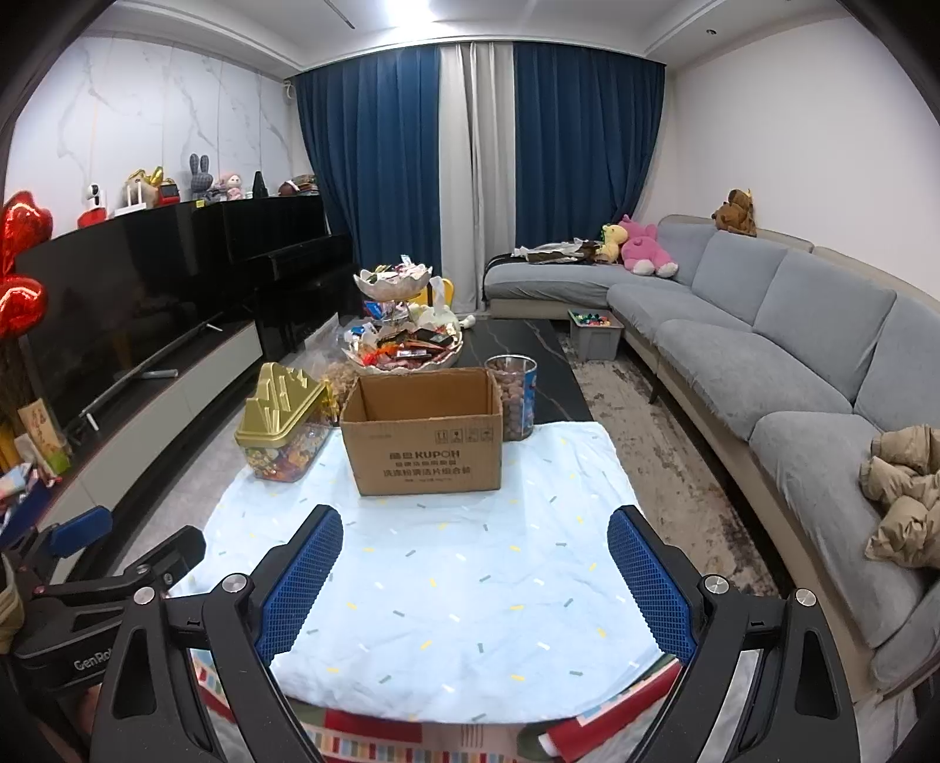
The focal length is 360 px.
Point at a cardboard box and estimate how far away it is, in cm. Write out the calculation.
Pixel: (416, 433)
Edge pixels: (344, 438), (501, 427)
Size in pixels = √((501 − 344)² + (438 − 427)²) = 157 px
Actual size ≈ 22.7 cm
Distance = focal length × actual size ÷ size in pixels = 360 × 22.7 ÷ 157 = 52.1 cm
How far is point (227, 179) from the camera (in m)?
1.536
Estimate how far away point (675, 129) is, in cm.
201.8
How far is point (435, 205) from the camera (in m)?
2.459
